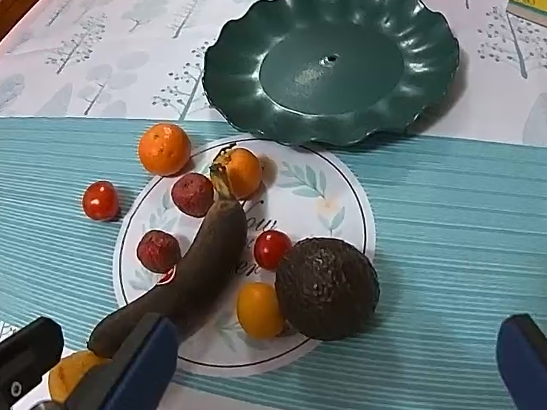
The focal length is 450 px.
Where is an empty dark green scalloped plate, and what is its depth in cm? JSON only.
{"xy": [332, 66], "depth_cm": 41.4}
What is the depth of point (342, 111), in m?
0.38
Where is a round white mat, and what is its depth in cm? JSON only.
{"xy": [328, 196], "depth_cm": 33.9}
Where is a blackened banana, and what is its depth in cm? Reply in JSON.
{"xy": [187, 285], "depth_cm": 27.3}
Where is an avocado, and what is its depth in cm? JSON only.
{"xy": [326, 288], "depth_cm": 24.3}
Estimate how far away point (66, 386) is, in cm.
21.7
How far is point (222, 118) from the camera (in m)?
0.40
